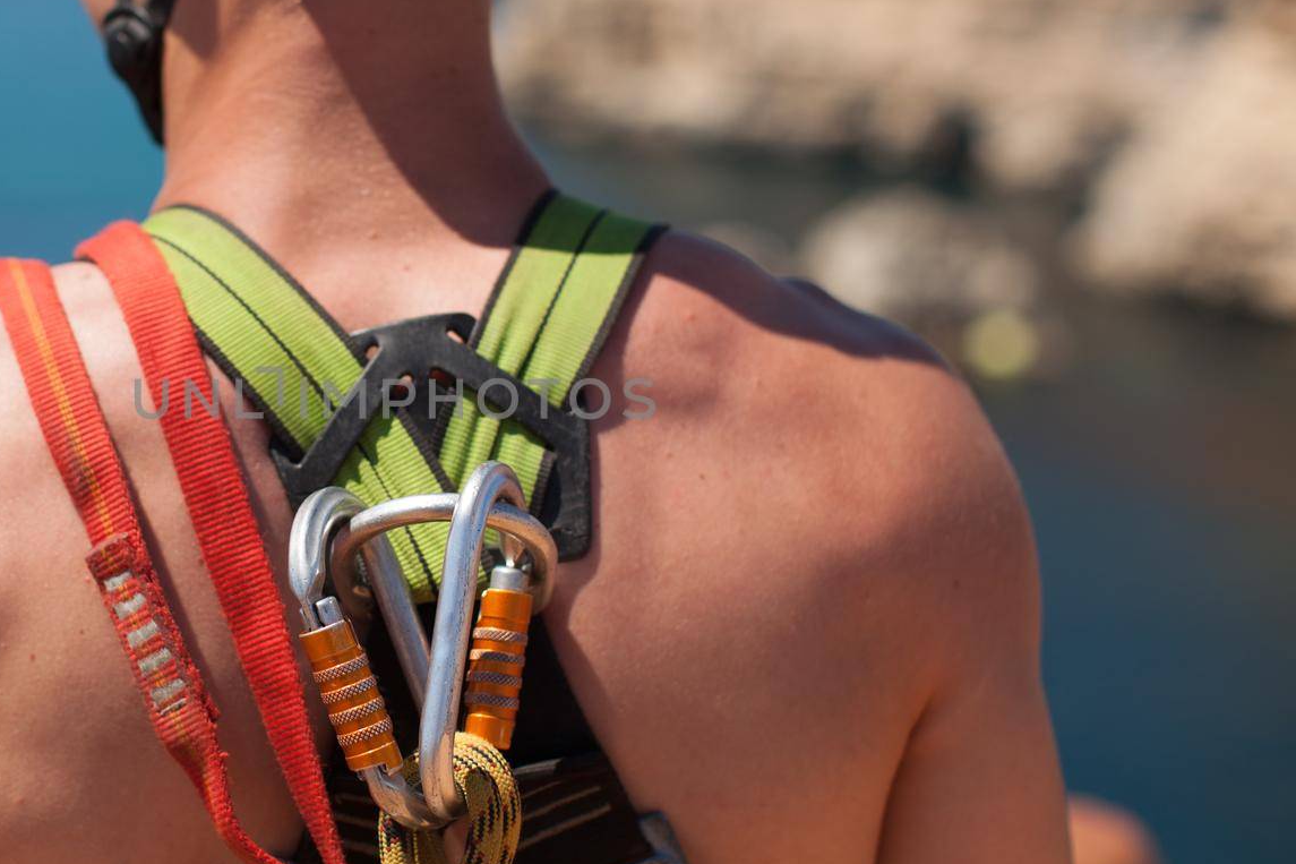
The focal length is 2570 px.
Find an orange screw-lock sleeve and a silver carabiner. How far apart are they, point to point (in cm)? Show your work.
Orange screw-lock sleeve: pixel (498, 665), depth ≈ 83.8 cm
Silver carabiner: pixel (453, 607), depth ≈ 81.6 cm
Difference in the image plane ≈ 2.6 cm
Depth difference = 83.8 − 81.6 = 2.2 cm
Distance = √(difference in the image plane² + depth difference²) = √(2.6² + 2.2²) = 3.4 cm
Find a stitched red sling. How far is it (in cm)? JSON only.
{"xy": [215, 538], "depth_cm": 86.8}
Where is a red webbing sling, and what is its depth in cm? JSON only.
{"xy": [223, 532], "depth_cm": 86.8}
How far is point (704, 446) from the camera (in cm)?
92.5
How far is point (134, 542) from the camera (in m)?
0.86
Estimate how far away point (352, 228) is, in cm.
94.1
